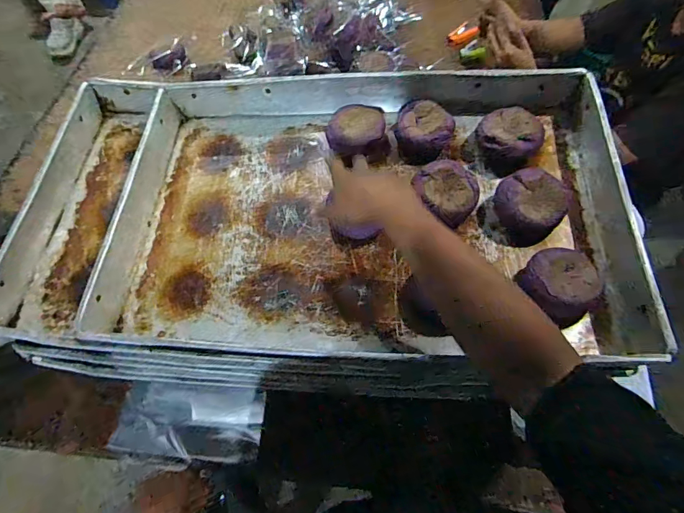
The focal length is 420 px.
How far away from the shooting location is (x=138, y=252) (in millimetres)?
568

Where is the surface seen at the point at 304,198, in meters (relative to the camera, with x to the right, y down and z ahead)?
(-0.053, -0.082, 0.594)

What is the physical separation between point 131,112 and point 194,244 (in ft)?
0.939

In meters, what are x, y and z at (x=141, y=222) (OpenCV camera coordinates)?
(-0.277, -0.047, 0.580)

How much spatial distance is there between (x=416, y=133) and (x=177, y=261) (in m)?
0.370

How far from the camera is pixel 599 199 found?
536mm

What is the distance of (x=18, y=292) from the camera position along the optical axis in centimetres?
53.5

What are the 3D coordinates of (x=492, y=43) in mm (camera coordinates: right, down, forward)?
(335, -476, 936)

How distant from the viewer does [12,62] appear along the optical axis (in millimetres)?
2016

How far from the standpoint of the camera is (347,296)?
20.45 inches

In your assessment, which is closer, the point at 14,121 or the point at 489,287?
the point at 489,287

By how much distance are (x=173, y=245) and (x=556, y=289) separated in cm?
48.3

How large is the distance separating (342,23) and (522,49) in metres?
0.394

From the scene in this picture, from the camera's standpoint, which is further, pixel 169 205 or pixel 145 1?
pixel 145 1

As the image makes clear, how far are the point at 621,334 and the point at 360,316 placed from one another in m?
0.289

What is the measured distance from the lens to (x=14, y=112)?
1909 mm

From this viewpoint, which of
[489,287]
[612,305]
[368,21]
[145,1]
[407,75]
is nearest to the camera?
[489,287]

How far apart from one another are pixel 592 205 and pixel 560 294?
6.06 inches

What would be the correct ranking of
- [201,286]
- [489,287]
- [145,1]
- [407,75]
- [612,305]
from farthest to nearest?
[145,1] > [407,75] > [201,286] > [612,305] > [489,287]

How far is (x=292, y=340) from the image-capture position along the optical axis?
19.46 inches

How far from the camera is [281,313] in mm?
518

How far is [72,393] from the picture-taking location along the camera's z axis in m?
0.626

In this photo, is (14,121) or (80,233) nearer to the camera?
(80,233)
